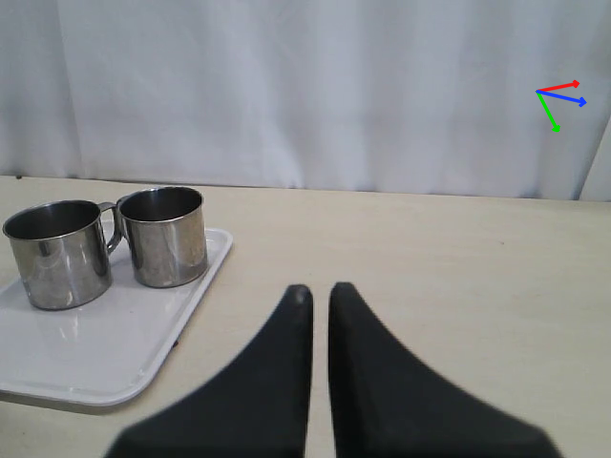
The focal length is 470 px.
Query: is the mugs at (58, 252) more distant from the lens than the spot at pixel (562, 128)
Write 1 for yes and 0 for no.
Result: 0
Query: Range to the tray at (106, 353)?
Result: about 41.8 centimetres
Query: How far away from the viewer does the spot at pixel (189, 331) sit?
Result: about 44.5 centimetres
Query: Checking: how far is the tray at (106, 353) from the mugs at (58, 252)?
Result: about 10.6 centimetres
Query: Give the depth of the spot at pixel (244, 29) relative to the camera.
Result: about 65.0 centimetres
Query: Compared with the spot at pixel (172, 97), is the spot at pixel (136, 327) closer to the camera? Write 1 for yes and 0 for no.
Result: 1
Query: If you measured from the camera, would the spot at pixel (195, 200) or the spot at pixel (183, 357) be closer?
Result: the spot at pixel (183, 357)
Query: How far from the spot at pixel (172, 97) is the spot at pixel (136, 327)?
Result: about 38.0 centimetres
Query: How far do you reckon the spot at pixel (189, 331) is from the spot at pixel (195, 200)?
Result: about 14.9 centimetres
